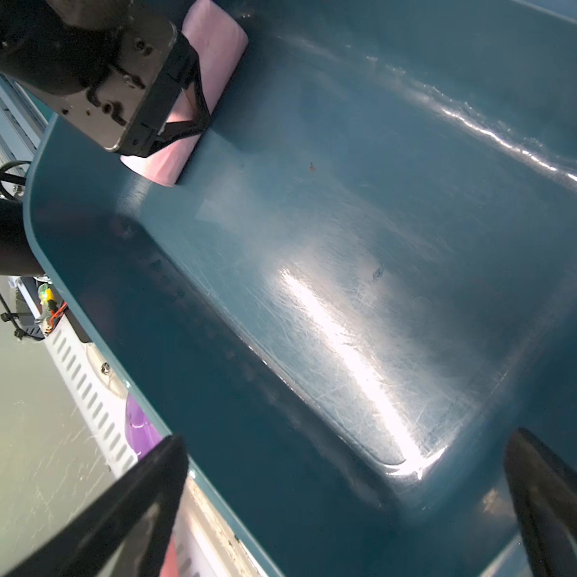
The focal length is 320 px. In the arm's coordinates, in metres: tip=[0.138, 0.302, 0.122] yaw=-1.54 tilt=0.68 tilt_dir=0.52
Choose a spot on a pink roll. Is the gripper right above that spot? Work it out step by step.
Pink roll: at (212, 31)
Spot straight below the gripper: (405, 388)
Error right in the picture ≈ -0.126 m
Error up in the picture ≈ 0.231 m
Picture right, in the arm's axes = (cos(yaw), sin(yaw)) = (cos(-1.54), sin(-1.54)) = (0.031, -1.000)
Picture up, in the arm's axes = (-sin(yaw), cos(yaw)) = (1.000, 0.031)
Move = error right · picture right + error up · picture up = -0.126 · (0.031, -1.000) + 0.231 · (1.000, 0.031) = (0.227, 0.133) m
New position = tip + move = (0.138, 0.302) + (0.227, 0.133) = (0.365, 0.435) m
Length of the move = √(0.227² + 0.133²) = 0.263 m
Lined up (within 0.02 m)? 0.263 ≥ 0.02, so no
